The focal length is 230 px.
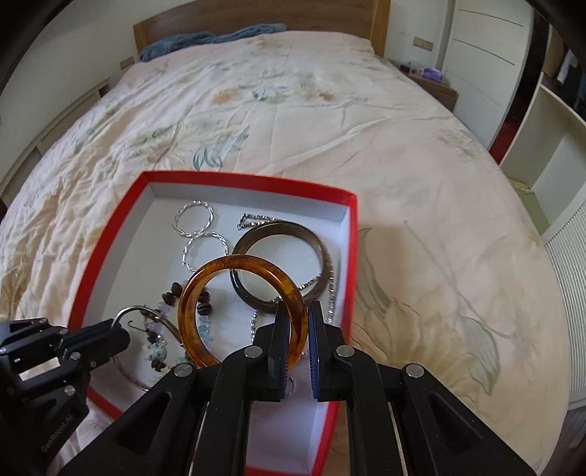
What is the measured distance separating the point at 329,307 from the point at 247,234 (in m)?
0.085

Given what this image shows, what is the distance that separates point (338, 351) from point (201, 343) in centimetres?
8.7

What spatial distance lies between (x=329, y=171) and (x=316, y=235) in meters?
0.080

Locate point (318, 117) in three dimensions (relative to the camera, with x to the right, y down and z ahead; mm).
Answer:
(28, -188, 281)

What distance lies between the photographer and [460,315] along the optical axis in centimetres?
14.0

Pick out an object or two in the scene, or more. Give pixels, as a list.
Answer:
- wide bangle (281,268)

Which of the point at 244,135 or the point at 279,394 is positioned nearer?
the point at 279,394

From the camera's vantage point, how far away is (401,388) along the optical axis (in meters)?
0.061

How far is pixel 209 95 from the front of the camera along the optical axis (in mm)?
371

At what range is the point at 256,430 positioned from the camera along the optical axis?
0.371 feet

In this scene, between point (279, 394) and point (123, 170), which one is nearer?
point (279, 394)

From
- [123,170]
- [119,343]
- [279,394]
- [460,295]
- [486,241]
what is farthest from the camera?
[123,170]

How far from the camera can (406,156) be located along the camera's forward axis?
0.231 m

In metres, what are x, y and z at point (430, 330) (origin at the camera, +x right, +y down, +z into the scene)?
(0.098, 0.060, 0.139)

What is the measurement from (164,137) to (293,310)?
0.335m

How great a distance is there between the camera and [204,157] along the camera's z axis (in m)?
0.236

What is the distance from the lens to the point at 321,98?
33.7 centimetres

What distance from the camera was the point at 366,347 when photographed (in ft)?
0.464
